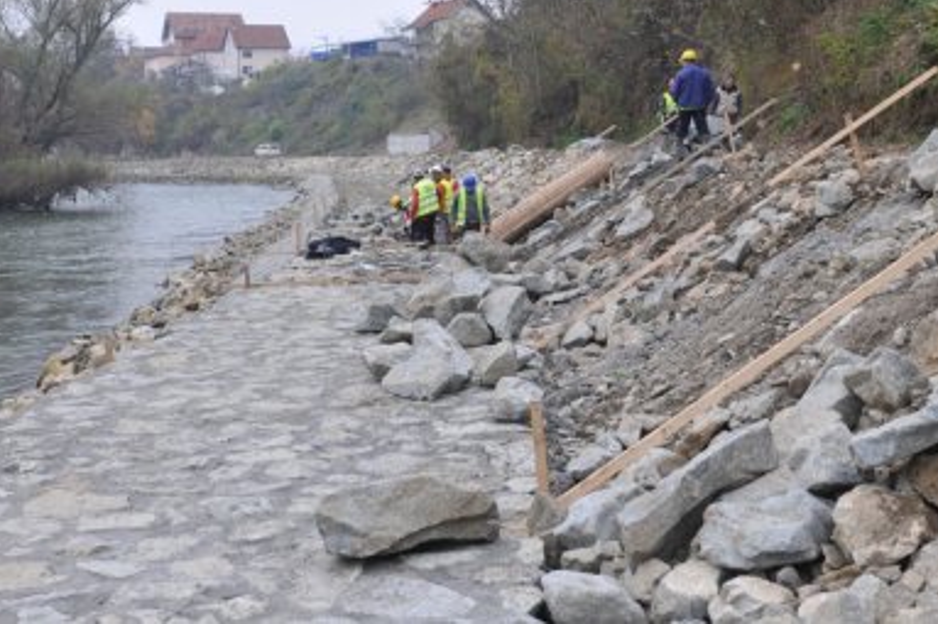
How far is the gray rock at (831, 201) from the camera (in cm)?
919.5
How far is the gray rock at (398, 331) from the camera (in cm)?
1056.2
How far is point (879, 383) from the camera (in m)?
4.984
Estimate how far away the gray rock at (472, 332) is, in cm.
1032.0
